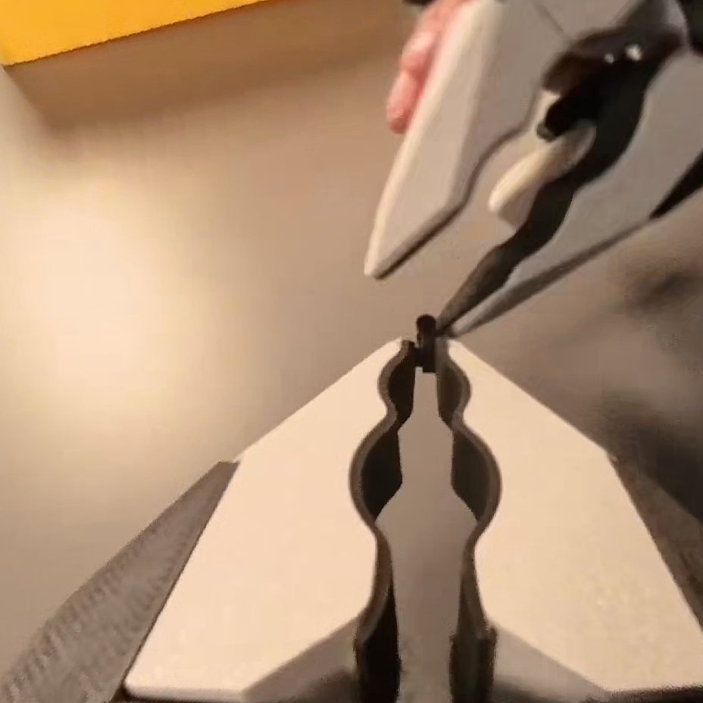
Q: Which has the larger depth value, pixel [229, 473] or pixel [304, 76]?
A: Looks like pixel [304, 76].
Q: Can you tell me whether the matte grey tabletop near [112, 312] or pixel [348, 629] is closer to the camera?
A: Should be pixel [348, 629].
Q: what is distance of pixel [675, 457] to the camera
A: About 0.196 metres.
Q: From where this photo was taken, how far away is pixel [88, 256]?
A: Estimated at 0.280 metres.
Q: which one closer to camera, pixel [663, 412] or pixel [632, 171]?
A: Pixel [632, 171] is nearer the lens.
